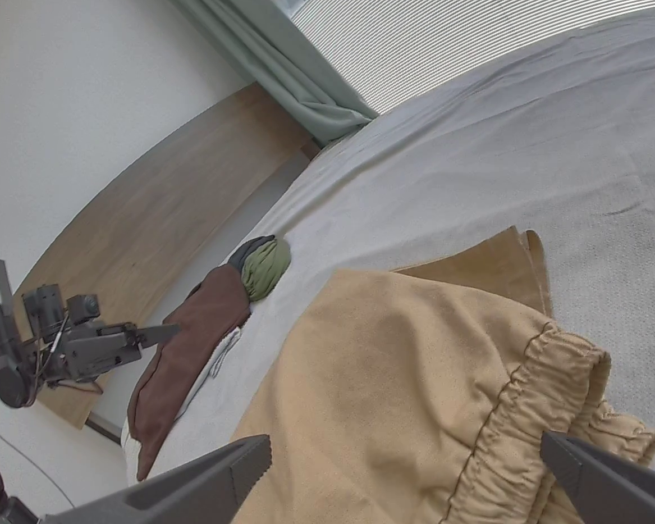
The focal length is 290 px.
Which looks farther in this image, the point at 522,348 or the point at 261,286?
the point at 261,286

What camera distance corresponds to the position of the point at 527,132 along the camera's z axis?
278 millimetres

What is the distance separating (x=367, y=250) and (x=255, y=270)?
25.9 cm

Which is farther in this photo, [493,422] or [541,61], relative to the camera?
[541,61]

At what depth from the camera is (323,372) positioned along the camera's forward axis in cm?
18.8

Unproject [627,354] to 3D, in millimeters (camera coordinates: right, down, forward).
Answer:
(130, 39, 80)

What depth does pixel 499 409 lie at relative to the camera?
8.4 cm

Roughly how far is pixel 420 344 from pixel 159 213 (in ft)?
3.509

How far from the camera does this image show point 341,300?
0.232 meters

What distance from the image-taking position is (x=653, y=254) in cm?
9.3

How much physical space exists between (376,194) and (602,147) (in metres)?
0.321

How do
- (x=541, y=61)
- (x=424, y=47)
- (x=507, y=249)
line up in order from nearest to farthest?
(x=507, y=249) → (x=541, y=61) → (x=424, y=47)

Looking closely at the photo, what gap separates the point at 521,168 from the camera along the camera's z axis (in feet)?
0.776

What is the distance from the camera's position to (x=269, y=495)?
135 millimetres

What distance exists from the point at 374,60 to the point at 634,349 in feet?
4.347

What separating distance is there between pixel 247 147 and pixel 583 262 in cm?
129.7

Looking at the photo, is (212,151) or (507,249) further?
(212,151)

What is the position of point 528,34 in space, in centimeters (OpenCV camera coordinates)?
(64.0, -83.9, 72.5)

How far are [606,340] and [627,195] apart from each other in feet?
0.375

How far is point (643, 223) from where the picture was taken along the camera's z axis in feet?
0.352

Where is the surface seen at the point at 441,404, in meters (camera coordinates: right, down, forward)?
(0.048, 0.063, 0.112)

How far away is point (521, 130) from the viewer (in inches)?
11.44

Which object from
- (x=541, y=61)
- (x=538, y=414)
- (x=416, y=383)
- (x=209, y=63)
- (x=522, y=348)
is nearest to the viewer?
(x=538, y=414)
